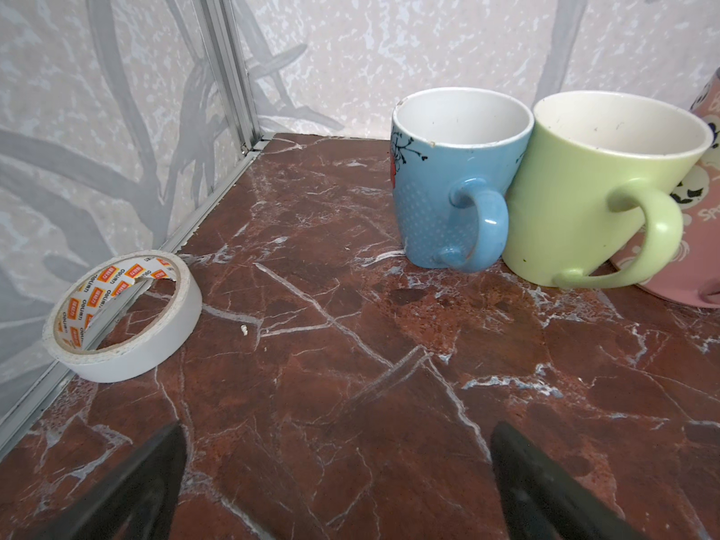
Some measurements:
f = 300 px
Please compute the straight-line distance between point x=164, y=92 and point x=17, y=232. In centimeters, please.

About 19.5cm.

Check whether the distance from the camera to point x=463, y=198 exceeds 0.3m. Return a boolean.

False

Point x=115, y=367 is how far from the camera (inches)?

7.0in, roughly.

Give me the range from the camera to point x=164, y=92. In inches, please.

Approximately 12.6in.

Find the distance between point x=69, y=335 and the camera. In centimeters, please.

19.4cm from the camera.

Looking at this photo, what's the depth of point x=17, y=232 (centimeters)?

That's 21.3cm.

